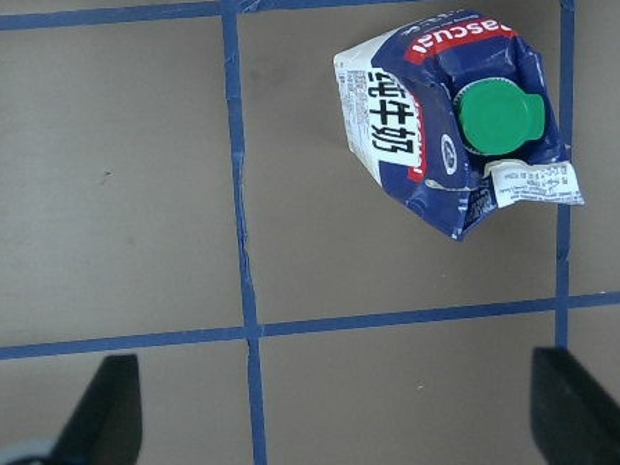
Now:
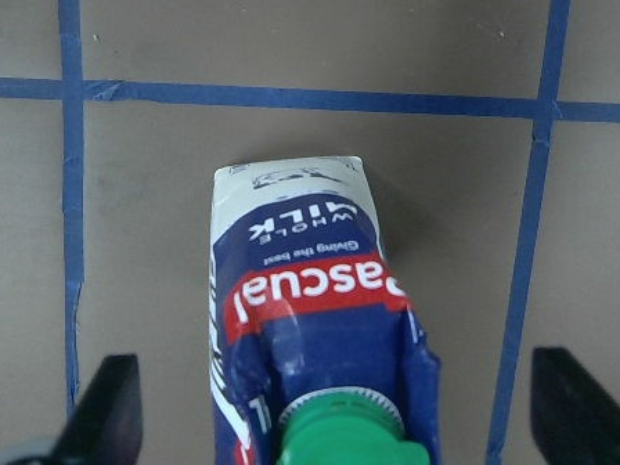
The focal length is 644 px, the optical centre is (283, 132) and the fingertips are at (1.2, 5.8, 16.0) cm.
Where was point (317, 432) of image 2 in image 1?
[479, 94]
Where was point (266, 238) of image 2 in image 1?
[416, 30]
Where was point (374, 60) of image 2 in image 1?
out of view
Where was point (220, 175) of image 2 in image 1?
[339, 57]
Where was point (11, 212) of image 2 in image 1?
[189, 105]
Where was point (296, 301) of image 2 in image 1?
[452, 40]
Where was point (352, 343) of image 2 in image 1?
[488, 55]
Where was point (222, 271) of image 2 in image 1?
[391, 57]
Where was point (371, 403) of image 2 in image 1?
[505, 81]
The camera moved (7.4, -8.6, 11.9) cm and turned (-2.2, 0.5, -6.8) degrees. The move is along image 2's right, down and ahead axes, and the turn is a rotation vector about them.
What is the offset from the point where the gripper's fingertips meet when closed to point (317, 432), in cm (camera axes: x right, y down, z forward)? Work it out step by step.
Same point in image 1: (479, 94)
Lens distortion: small
Without the rotation = (479, 94) rotated by (2.2, -0.5, 6.8) degrees = (478, 92)
Disparity in y = 92 − 432 = -340 px
Pixels from centre = 92 − 132 = -40 px
Depth = (focal length × move down − pixels from centre × move ahead) ÷ disparity = (644 × (-8.6) − (-40) × 11.9) ÷ (-340) = (-5538.4 − (-476)) ÷ (-340) = -5062.4 ÷ (-340) = 14.9 cm
Right of the camera = (x − centre x) × depth ÷ focal length = (317 − 283) × 14.9 ÷ 644 = 0.8 cm
Down from the camera = (y − centre y) × depth ÷ focal length = (432 − 132) × 14.9 ÷ 644 = 6.9 cm
Offset = (right, down, depth) − fingertips = (0.8, 6.9, 14.9) − (1.2, 5.8, 16.0) = (-0.4, 1.1, -1.1) cm
Is that point where the fingertips would close? maybe
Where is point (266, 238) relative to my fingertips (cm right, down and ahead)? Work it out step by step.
Same point in image 1: (416, 30)
Lens distortion: small
Without the rotation = (416, 30) rotated by (2.2, -0.5, 6.8) degrees = (424, 21)
Disparity in y = 21 − 238 = -217 px
Pixels from centre = 21 − 132 = -111 px
Depth = (focal length × move down − pixels from centre × move ahead) ÷ disparity = (644 × (-8.6) − (-111) × 11.9) ÷ (-217) = (-5538.4 − (-1320.9)) ÷ (-217) = -4217.5 ÷ (-217) = 19.4 cm
Right of the camera = (x − centre x) × depth ÷ focal length = (266 − 283) × 19.4 ÷ 644 = -0.5 cm
Down from the camera = (y − centre y) × depth ÷ focal length = (238 − 132) × 19.4 ÷ 644 = 3.2 cm
Offset = (right, down, depth) − fingertips = (-0.5, 3.2, 19.4) − (1.2, 5.8, 16.0) = (-1.7, -2.6, 3.4) cm
Is that point where the fingertips would close? no
